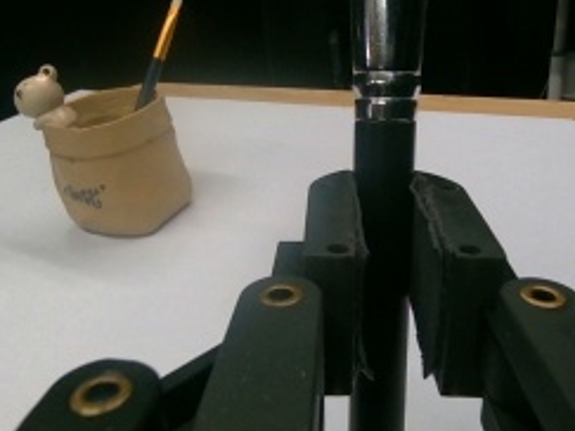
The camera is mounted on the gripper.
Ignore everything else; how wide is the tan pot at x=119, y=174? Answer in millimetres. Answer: about 78 millimetres
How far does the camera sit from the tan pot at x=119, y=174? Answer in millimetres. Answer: about 303 millimetres
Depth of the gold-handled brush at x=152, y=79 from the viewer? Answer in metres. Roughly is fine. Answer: about 0.32 metres
